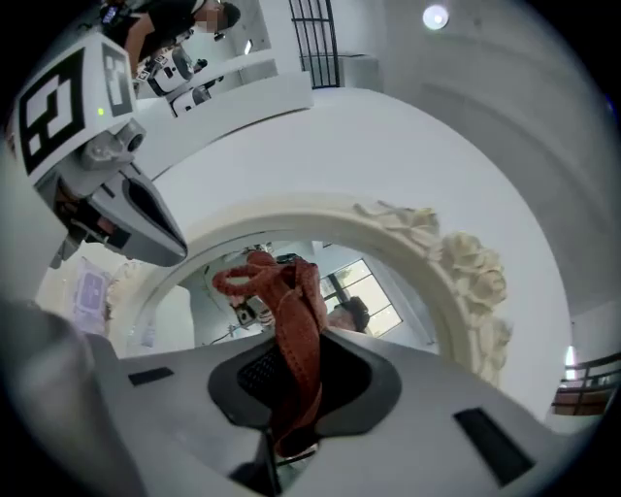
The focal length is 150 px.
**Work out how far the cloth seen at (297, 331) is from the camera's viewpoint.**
0.082 meters

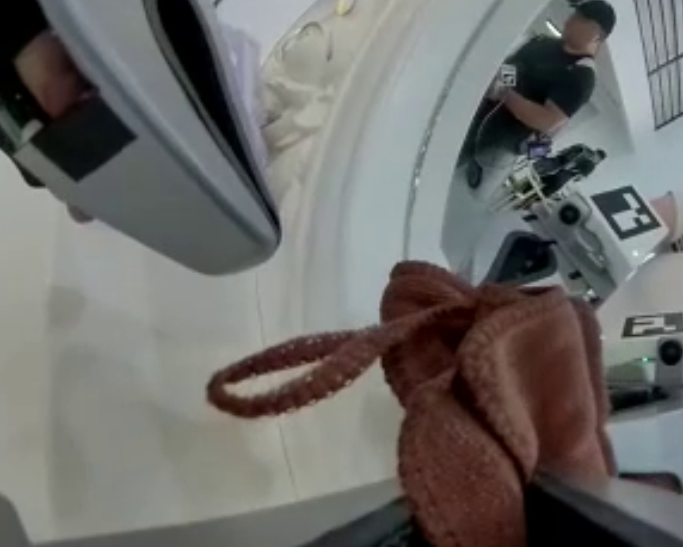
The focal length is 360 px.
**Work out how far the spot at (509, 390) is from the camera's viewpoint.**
0.086 meters

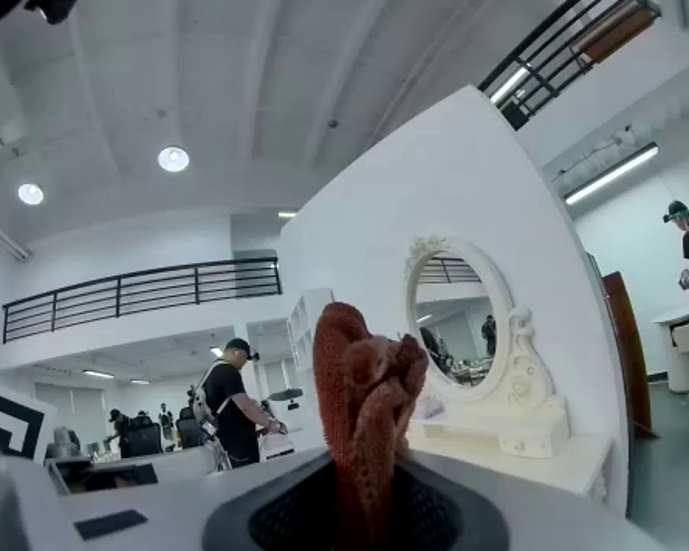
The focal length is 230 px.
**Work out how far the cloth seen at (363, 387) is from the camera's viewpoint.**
0.087 meters

